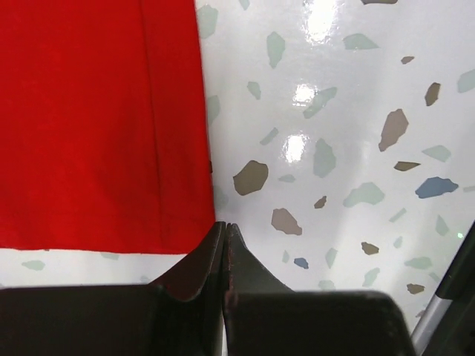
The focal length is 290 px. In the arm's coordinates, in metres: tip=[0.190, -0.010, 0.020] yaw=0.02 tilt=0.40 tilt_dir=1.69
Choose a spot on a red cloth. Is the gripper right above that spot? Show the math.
Red cloth: at (105, 167)
Spot straight below the gripper: (228, 213)
Offset right in the image ≈ -0.063 m
Offset up in the image ≈ 0.027 m
Image right, in the arm's axes = (cos(yaw), sin(yaw)) = (cos(0.02), sin(0.02)) = (1.000, 0.020)
Image up, in the arm's axes = (-sin(yaw), cos(yaw)) = (-0.020, 1.000)
Move = offset right · image right + offset up · image up = -0.063 · (1.000, 0.020) + 0.027 · (-0.020, 1.000) = (-0.064, 0.026) m
Goal = tip + move = (0.190, -0.010) + (-0.064, 0.026) = (0.126, 0.016) m
Length of the move = √((-0.064)² + 0.026²) = 0.069 m
Lined up (within 0.02 m)? 0.069 ≥ 0.02, so no
